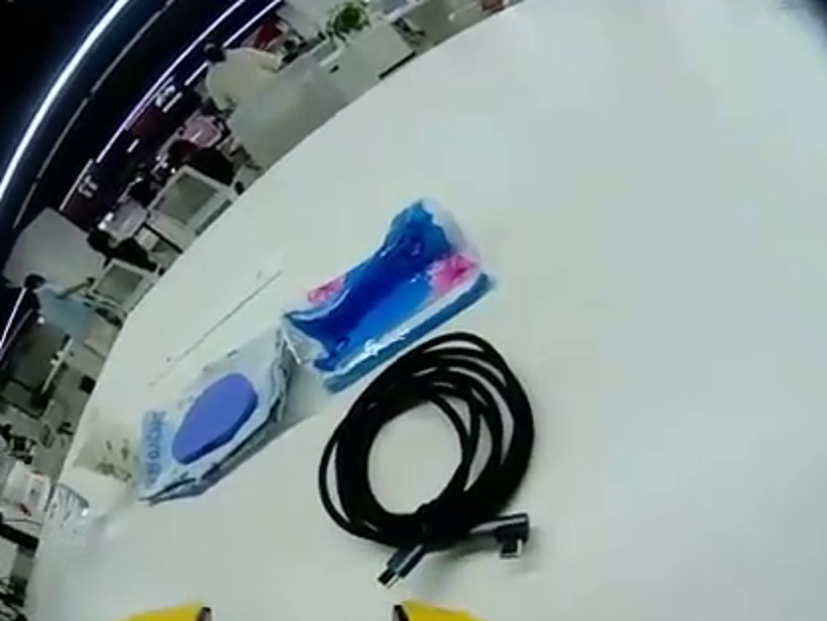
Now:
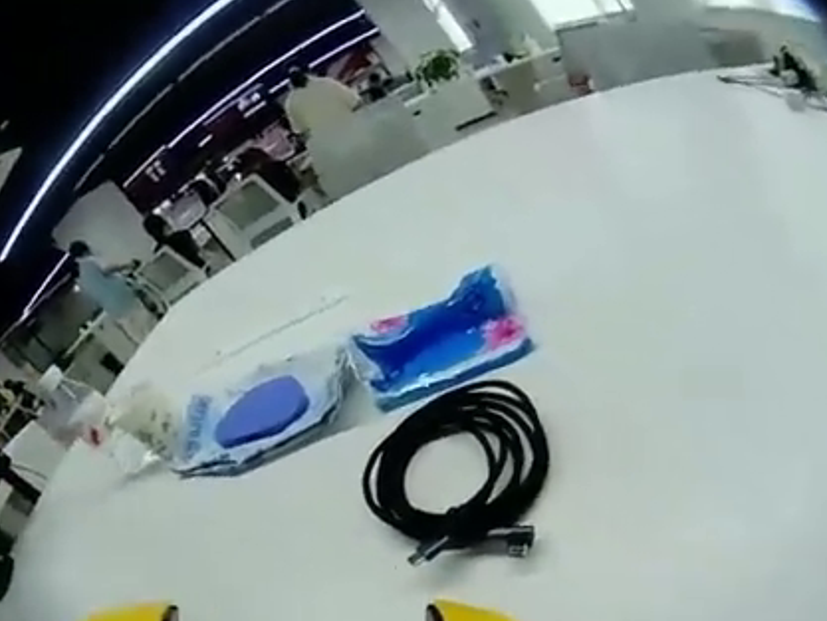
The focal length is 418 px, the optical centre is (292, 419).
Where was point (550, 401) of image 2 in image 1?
[519, 348]
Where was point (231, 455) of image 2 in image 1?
[189, 472]
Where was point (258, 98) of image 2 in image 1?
[174, 90]
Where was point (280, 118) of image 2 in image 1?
[200, 105]
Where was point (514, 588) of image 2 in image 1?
[507, 592]
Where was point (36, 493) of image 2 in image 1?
[35, 541]
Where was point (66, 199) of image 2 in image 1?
[8, 237]
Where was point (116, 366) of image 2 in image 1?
[91, 388]
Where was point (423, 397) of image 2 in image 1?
[373, 369]
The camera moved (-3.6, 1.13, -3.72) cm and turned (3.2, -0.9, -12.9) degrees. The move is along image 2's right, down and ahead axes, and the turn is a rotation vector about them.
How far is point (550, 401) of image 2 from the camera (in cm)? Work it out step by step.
Same point in image 1: (519, 348)
Lens distortion: too large to triangulate
Estimated depth ≈ 21.7 cm
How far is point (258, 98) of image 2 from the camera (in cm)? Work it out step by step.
Same point in image 1: (174, 90)
Lens distortion: too large to triangulate
Estimated depth ≈ 260.4 cm
